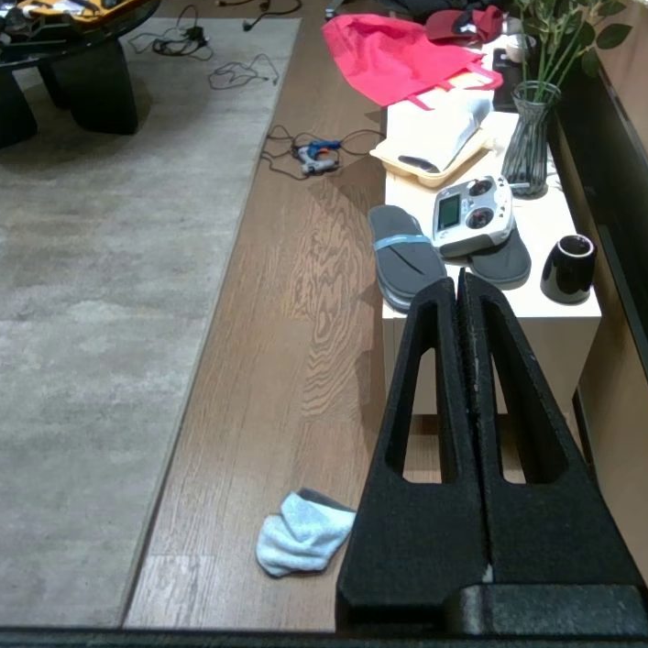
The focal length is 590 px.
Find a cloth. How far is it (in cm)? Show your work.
Position in the image: (302, 532)
Edges: (281, 577), (323, 495)
Size in the image = √((323 - 281)² + (577 - 495)²) = 92 px
Real size ≈ 17.0 cm
Distance from the camera = focal length × real size / size in the image = 590 × 17.0 / 92 = 109.0 cm
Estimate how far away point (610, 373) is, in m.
1.14
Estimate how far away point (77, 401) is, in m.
1.36
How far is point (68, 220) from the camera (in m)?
1.80
